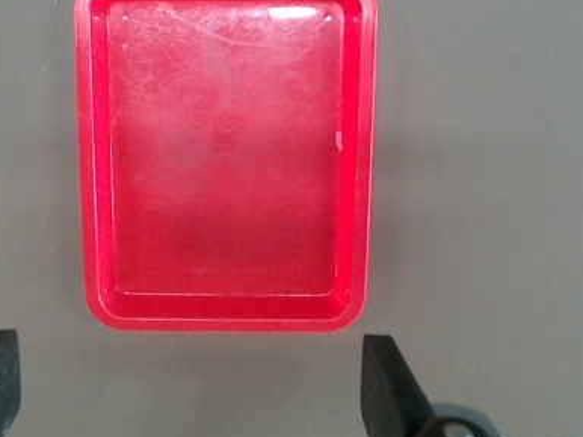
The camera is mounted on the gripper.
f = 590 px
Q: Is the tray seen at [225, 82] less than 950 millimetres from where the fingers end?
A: Yes.
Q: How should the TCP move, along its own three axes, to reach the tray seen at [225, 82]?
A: Right 6 millimetres, then up 63 millimetres, then forward 391 millimetres.
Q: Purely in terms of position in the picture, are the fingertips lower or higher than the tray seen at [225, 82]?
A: Lower.
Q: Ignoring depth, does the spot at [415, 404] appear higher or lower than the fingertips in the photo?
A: Lower.
